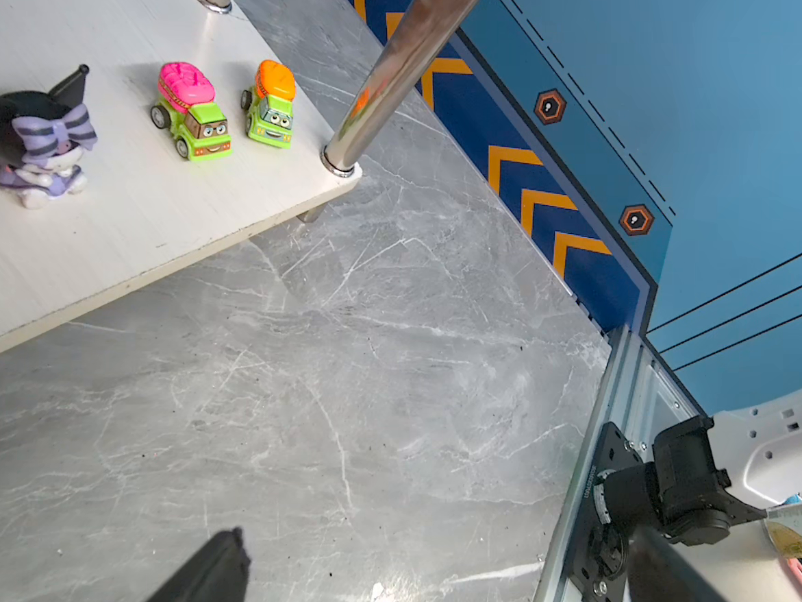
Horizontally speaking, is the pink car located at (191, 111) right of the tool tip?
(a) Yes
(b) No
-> b
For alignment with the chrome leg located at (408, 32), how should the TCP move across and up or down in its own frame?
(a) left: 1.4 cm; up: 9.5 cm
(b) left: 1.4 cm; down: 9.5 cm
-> a
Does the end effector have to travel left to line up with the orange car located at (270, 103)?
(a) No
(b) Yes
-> b
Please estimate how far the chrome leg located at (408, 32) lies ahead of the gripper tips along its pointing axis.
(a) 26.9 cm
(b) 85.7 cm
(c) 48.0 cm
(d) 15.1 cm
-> a
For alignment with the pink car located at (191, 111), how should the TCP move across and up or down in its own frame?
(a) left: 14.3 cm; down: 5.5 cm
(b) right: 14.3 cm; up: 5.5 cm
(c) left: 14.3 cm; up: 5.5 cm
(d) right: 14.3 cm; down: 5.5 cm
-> c
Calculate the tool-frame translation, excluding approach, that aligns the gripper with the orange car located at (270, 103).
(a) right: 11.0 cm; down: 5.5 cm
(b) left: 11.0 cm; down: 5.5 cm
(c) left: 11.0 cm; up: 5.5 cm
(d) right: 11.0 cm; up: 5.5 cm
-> c
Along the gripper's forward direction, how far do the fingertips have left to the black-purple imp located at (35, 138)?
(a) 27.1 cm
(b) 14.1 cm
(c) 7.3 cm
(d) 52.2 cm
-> b
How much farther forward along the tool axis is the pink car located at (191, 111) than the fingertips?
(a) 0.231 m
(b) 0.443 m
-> a
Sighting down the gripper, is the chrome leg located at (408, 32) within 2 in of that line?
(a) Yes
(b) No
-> b
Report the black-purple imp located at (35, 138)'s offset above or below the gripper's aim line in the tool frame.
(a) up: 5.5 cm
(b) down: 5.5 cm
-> a
